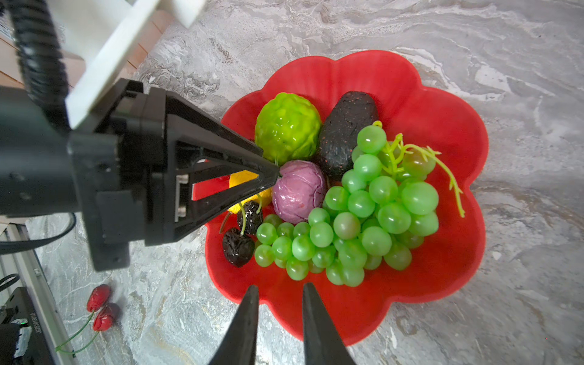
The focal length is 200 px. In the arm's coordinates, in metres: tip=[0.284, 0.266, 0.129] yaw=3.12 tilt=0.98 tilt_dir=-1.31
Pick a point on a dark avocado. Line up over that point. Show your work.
Dark avocado: at (353, 114)
Spot straight below the gripper: (323, 289)
Gap right in the picture ≈ 0.052 m
Gap up in the picture ≈ 0.132 m
Picture right, in the arm's axes = (cos(yaw), sin(yaw)) = (cos(3.12), sin(3.12)) = (-1.000, 0.022)
Picture up, in the arm's axes = (-sin(yaw), cos(yaw)) = (-0.022, -1.000)
Move = gap right · picture right + gap up · picture up = 0.052 · (-1.000, 0.022) + 0.132 · (-0.022, -1.000) = (-0.055, -0.131) m
Goal = tip + move = (0.284, 0.266) + (-0.055, -0.131) = (0.229, 0.135) m
Length of the move = √((-0.055)² + (-0.131)²) = 0.142 m
Lined up already (within 0.02 m)? 0.142 ≥ 0.02, so no
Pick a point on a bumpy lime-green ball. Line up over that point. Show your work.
Bumpy lime-green ball: at (289, 118)
Spot straight below the gripper: (323, 289)
Gap right in the picture ≈ -0.004 m
Gap up in the picture ≈ 0.132 m
Picture right, in the arm's axes = (cos(yaw), sin(yaw)) = (cos(3.12), sin(3.12)) = (-1.000, 0.022)
Picture up, in the arm's axes = (-sin(yaw), cos(yaw)) = (-0.022, -1.000)
Move = gap right · picture right + gap up · picture up = -0.004 · (-1.000, 0.022) + 0.132 · (-0.022, -1.000) = (0.001, -0.132) m
Goal = tip + move = (0.284, 0.266) + (0.001, -0.132) = (0.285, 0.134) m
Length of the move = √(0.001² + (-0.132)²) = 0.132 m
Lined up already (within 0.02 m)? 0.132 ≥ 0.02, so no
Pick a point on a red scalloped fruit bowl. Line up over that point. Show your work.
Red scalloped fruit bowl: at (436, 120)
Spot straight below the gripper: (323, 289)
Gap right in the picture ≈ 0.114 m
Gap up in the picture ≈ 0.117 m
Picture right, in the arm's axes = (cos(yaw), sin(yaw)) = (cos(3.12), sin(3.12)) = (-1.000, 0.022)
Picture up, in the arm's axes = (-sin(yaw), cos(yaw)) = (-0.022, -1.000)
Move = gap right · picture right + gap up · picture up = 0.114 · (-1.000, 0.022) + 0.117 · (-0.022, -1.000) = (-0.117, -0.114) m
Goal = tip + move = (0.284, 0.266) + (-0.117, -0.114) = (0.167, 0.152) m
Length of the move = √((-0.117)² + (-0.114)²) = 0.163 m
Lined up already (within 0.02 m)? 0.163 ≥ 0.02, so no
